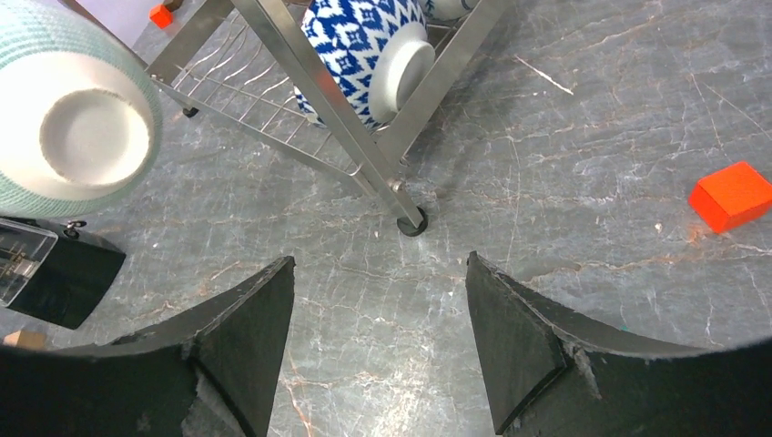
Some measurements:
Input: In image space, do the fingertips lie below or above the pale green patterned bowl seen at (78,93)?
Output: below
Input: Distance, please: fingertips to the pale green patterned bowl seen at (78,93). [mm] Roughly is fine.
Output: 154 millimeters
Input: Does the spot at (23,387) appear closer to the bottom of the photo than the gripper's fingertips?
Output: yes
